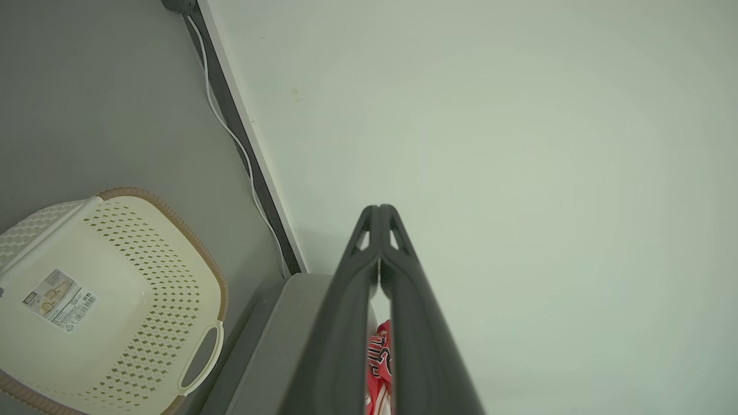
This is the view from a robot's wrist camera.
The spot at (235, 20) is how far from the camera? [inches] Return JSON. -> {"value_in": 20}
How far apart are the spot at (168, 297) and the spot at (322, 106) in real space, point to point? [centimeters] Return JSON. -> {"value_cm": 44}
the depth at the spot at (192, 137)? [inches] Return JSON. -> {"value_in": 21}
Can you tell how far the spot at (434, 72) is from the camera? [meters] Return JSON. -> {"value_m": 0.51}
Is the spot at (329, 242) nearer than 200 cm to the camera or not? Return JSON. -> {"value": true}
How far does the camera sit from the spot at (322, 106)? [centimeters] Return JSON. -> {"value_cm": 58}
